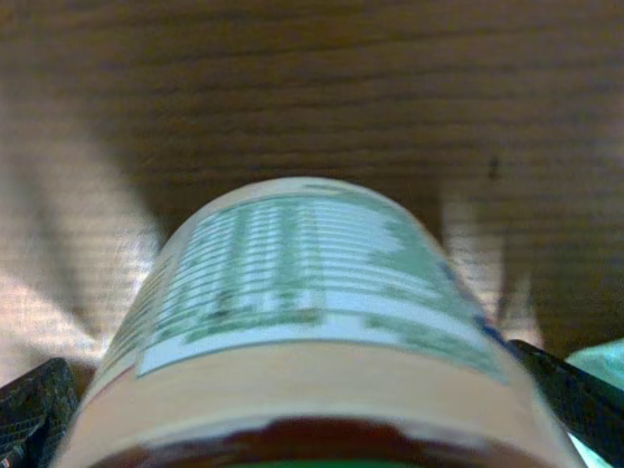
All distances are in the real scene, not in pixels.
From point (341, 39) to point (537, 248) it is 62 mm.
In this image, the depth of point (341, 39) is roughly 76 mm.
The camera is separated from point (78, 20) by 72 mm.
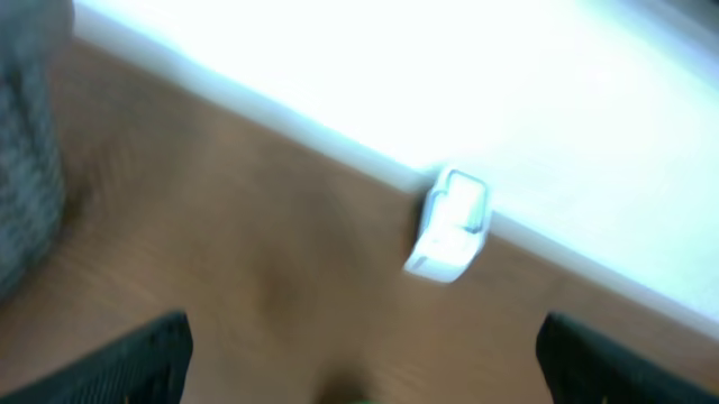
From point (595, 326) to point (217, 295) it is 614 mm.
In this image, the depth of point (114, 219) is roughly 417 mm.
The camera is separated from point (310, 101) by 551 mm.
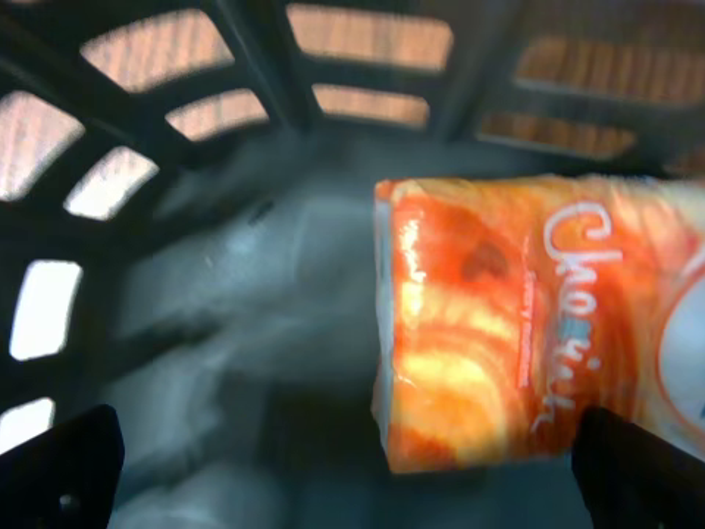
From point (268, 41) to point (432, 378) it is 60 mm.
In this image, the depth of point (307, 299) is roughly 113 mm.
The camera is separated from point (268, 41) by 66 mm.
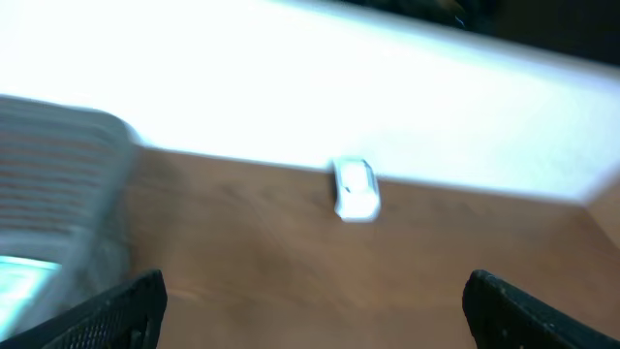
From point (121, 39) to point (164, 326) it is 493 mm.
In this image, the depth of point (240, 59) is roughly 592 mm.
The camera is separated from point (451, 67) by 626 mm.
